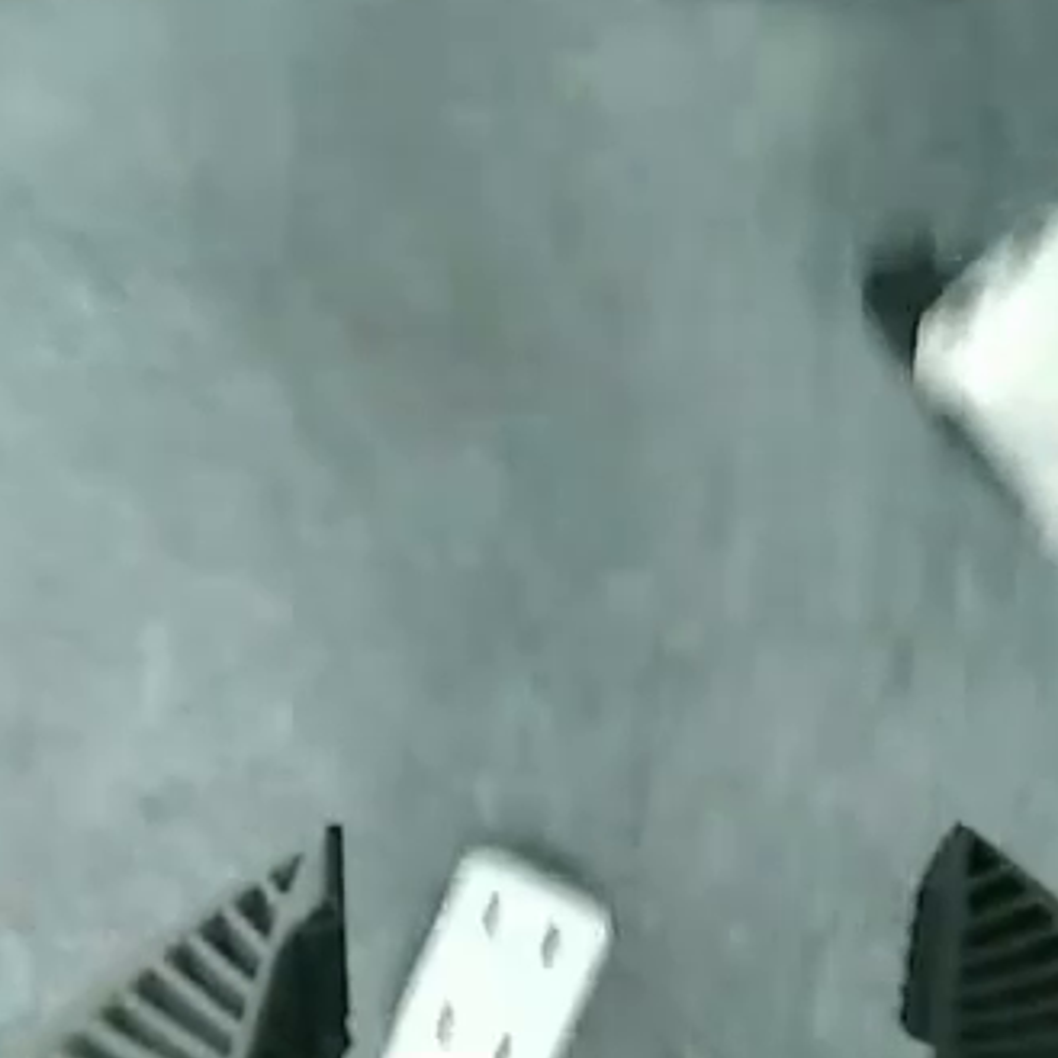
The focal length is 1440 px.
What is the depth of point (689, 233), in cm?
30.6
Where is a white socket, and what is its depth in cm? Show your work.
Location: (493, 1008)
Endpoints: (406, 985), (562, 1054)
Apparent size = √((562 − 406)² + (1054 − 985)²) = 171 px
Real size ≈ 3.4 cm
Depth = focal length × real size ÷ apparent size = 1440 × 3.4 ÷ 171 = 28.6 cm
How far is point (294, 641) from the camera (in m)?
0.31
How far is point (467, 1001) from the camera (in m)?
0.29
